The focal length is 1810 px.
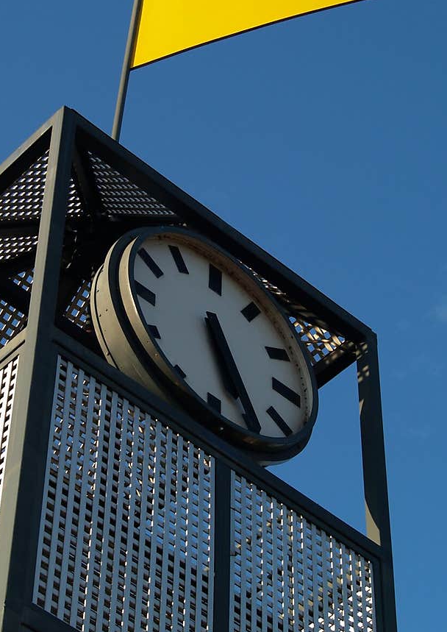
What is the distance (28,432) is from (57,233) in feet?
8.17

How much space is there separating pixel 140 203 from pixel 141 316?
2.32 meters

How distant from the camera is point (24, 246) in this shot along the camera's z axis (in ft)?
65.6

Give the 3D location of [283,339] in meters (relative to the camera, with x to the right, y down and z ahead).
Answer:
(0.63, 0.25, 19.14)

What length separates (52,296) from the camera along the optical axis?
16.3 m

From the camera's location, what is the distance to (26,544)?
1444 centimetres

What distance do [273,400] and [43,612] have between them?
491 cm

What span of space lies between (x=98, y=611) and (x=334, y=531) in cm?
374

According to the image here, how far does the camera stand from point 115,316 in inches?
675

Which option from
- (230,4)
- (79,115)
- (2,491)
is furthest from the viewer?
(230,4)

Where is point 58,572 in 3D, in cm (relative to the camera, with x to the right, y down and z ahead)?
(-133, 207, 1462)

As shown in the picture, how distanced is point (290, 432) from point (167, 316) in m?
1.74

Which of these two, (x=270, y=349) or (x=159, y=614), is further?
(x=270, y=349)

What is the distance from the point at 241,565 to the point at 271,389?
257 cm

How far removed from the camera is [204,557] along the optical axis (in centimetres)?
1614

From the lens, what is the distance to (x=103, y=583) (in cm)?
1491

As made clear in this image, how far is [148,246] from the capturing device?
18.2m

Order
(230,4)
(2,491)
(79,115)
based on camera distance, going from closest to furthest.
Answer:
(2,491)
(79,115)
(230,4)

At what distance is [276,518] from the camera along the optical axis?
56.7 feet

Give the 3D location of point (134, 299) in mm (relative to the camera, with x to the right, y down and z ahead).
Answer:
(-851, -154, 17210)

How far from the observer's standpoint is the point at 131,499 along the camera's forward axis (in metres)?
15.8

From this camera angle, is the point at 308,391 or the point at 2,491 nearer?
the point at 2,491
